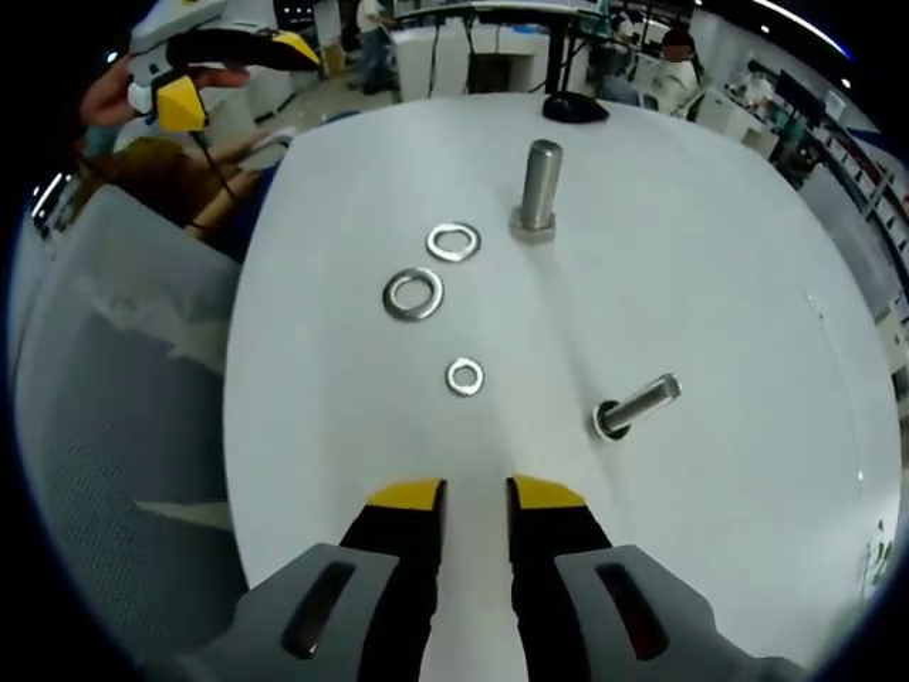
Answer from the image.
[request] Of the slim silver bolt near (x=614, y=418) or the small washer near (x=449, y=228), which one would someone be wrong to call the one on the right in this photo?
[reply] the small washer
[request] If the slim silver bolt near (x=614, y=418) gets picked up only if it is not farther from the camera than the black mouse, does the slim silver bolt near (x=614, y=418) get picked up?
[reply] yes
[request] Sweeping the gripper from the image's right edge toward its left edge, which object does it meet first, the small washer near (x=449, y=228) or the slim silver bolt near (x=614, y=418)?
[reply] the slim silver bolt
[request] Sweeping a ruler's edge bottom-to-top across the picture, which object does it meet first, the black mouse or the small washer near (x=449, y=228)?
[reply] the small washer
